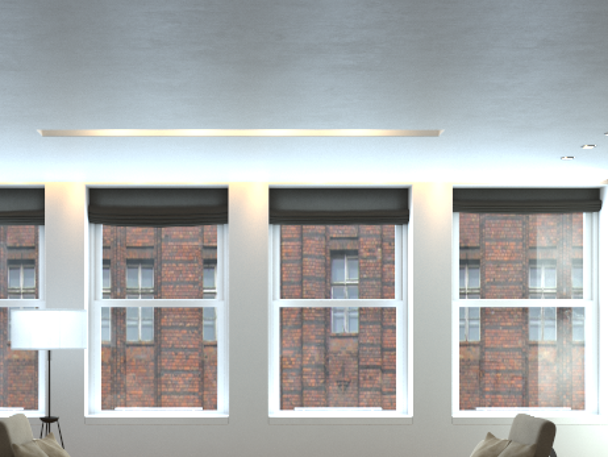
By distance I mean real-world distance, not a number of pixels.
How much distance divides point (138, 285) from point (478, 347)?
3.56m

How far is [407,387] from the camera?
39.3 feet

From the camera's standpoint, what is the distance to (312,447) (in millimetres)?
11561

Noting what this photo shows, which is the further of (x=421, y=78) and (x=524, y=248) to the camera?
(x=524, y=248)

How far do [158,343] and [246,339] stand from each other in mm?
968

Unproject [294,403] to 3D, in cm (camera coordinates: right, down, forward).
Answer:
(-10, 180, 1192)

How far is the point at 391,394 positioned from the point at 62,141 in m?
4.66

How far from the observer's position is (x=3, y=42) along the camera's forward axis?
19.8ft

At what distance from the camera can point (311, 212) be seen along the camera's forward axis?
39.4ft

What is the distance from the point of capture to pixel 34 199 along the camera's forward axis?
11.9 metres

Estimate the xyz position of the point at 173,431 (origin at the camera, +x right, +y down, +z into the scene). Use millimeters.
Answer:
(-1308, 2023, 11500)

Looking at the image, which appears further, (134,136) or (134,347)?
(134,347)

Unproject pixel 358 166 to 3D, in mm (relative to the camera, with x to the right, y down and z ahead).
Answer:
(483, -545, 10569)

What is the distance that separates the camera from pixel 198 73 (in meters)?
6.79

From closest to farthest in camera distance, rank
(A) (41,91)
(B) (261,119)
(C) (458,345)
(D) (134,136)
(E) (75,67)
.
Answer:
(E) (75,67) → (A) (41,91) → (B) (261,119) → (D) (134,136) → (C) (458,345)

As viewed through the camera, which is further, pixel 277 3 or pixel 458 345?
pixel 458 345

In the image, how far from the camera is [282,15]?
560cm

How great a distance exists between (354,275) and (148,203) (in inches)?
88.8

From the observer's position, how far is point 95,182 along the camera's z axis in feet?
38.3

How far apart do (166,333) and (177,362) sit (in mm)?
317

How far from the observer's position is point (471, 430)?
11661mm

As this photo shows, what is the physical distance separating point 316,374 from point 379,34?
21.2 feet

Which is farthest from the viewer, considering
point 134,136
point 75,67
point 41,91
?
point 134,136
